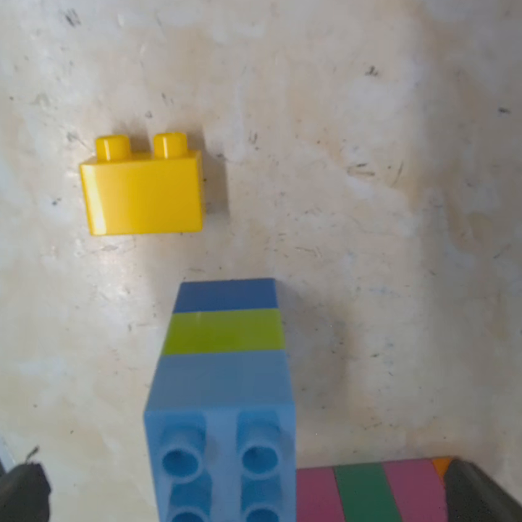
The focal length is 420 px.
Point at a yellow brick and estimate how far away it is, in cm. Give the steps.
Pixel: (144, 191)
Edge pixels: (82, 186), (202, 181)
Apparent size = √((202 − 82)² + (186 − 181)²) = 120 px
True size ≈ 3.2 cm
Distance = focal length × true size ÷ apparent size = 420 × 3.2 ÷ 120 = 11.2 cm
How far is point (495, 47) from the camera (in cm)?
11.3
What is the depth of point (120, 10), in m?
0.110
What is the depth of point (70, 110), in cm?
11.9
